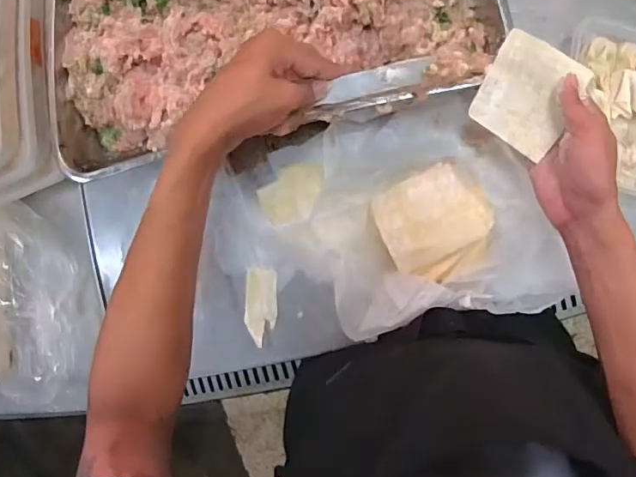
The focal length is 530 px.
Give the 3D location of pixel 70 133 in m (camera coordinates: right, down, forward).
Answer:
(-0.284, -0.111, 0.540)

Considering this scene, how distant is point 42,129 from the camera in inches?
21.65

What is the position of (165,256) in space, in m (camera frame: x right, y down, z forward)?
(-0.108, 0.013, 0.360)

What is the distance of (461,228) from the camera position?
469mm

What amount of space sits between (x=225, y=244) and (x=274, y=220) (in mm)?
66

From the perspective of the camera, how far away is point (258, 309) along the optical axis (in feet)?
1.819

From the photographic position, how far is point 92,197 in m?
0.599

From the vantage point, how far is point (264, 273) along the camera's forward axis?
54.6 centimetres

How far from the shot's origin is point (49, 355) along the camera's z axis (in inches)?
21.25

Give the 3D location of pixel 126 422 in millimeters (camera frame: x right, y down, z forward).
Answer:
(-140, 129, 342)

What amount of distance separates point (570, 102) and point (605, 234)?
0.102m

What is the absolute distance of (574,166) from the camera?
33.8 cm

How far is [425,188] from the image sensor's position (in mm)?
476

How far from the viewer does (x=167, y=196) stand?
13.97 inches
